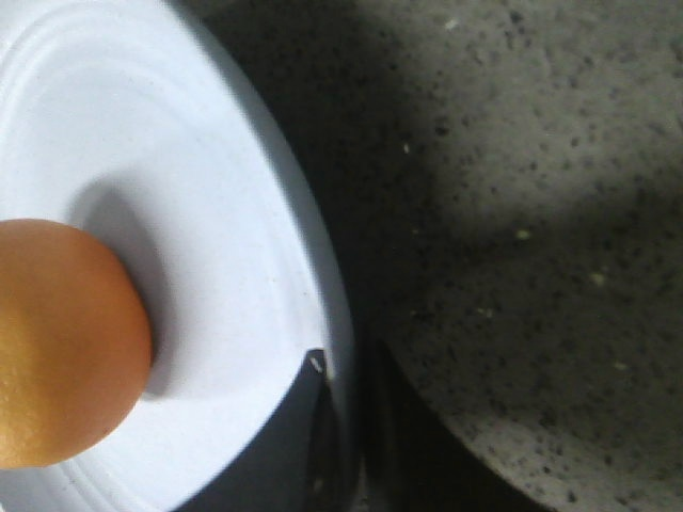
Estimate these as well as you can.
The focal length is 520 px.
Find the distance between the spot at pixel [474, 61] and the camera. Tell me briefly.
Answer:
Depth: 11.7 centimeters.
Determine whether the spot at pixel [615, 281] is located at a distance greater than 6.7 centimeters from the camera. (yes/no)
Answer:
Yes.
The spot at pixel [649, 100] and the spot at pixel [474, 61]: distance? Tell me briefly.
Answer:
Best guess: 3.6 centimeters.
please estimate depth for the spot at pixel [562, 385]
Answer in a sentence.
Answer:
That's 11.8 centimeters.
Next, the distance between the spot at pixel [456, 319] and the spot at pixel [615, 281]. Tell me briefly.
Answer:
3.7 centimeters or so.
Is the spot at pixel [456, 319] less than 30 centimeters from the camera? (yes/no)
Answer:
Yes.
